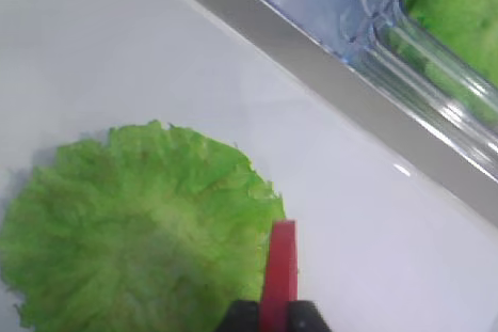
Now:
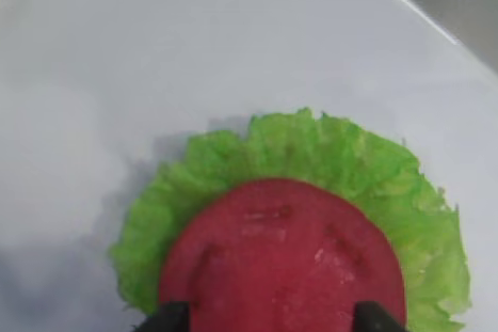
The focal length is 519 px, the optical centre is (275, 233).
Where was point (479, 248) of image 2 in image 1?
[312, 229]
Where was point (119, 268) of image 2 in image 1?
[1, 257]
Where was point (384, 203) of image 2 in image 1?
[226, 194]
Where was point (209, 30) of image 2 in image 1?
[75, 59]
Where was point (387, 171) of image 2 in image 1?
[226, 169]
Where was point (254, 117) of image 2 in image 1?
[112, 129]
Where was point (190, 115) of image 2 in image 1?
[62, 130]
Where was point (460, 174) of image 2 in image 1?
[293, 172]
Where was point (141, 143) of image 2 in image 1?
[19, 154]
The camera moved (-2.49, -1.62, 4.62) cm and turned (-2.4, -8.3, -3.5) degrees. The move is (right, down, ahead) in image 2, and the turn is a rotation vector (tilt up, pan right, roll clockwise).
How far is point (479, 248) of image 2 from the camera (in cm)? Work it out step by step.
Same point in image 1: (312, 229)
Lens distortion: small
Without the rotation = (312, 229) rotated by (2.4, 8.3, 3.5) degrees = (390, 212)
Disparity in x = 390 - 479 = -89 px
Pixels from centre = 390 - 275 = 115 px
Depth = (focal length * move right - pixels from centre * move ahead) / disparity = (519 * (-2.49) - 115 * 4.62) / (-89) = (-1292.31 - 531.3) / (-89) = -1823.61 / (-89) = 20.5 cm
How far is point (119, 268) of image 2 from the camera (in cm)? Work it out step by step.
Same point in image 1: (1, 257)
Lens distortion: small
Without the rotation = (1, 257) rotated by (2.4, 8.3, 3.5) degrees = (91, 221)
Disparity in y = 221 - 268 = -47 px
Pixels from centre = 221 - 233 = -12 px
Depth = (focal length * move down - pixels from centre * move ahead) / disparity = (519 * (-1.62) - (-12) * 4.62) / (-47) = (-840.78 - (-55.44)) / (-47) = -785.34 / (-47) = 16.7 cm
